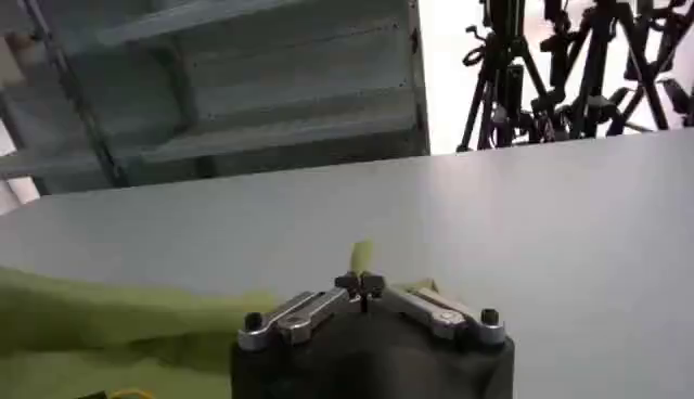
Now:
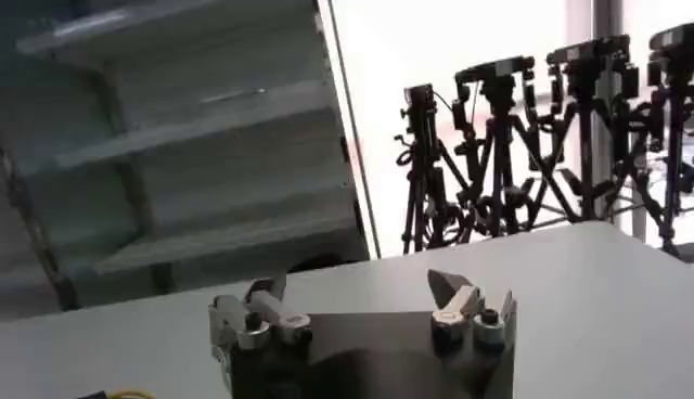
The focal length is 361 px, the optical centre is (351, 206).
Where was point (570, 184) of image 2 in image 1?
[673, 99]
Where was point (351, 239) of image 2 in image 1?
[402, 147]
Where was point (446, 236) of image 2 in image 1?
[512, 146]
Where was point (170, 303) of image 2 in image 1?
[222, 185]
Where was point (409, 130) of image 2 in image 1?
[486, 21]
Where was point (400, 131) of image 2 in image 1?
[474, 24]
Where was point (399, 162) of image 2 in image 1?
[466, 61]
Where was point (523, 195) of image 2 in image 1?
[611, 108]
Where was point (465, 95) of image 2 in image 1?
out of view
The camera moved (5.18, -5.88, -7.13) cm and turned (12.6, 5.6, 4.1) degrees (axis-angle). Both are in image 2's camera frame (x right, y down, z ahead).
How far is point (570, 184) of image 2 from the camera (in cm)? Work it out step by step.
Match in image 1: (673, 99)
Lens distortion: small
Corrected for the turn = (673, 99) rotated by (-12.6, -5.6, -4.1) degrees = (598, 167)
Shift in x = 598 − 570 = 28 px
Pixels from centre = 598 − 351 = 247 px
Depth = (focal length × move right − pixels from centre × move ahead) ÷ shift = (361 × 5.18 − 247 × (-7.13)) ÷ 28 = (1869.98 − (-1761.11)) ÷ 28 = 3631.09 ÷ 28 = 129.7 cm
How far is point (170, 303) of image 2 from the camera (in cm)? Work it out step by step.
Match in image 1: (222, 185)
Lens distortion: small
Corrected for the turn = (222, 185) rotated by (-12.6, -5.6, -4.1) degrees = (180, 277)
Shift in y = 277 − 303 = -26 px
Pixels from centre = 277 − 206 = 71 px
Depth = (focal length × move down − pixels from centre × move ahead) ÷ shift = (361 × (-5.88) − 71 × (-7.13)) ÷ (-26) = (-2122.68 − (-506.23)) ÷ (-26) = -1616.45 ÷ (-26) = 62.2 cm
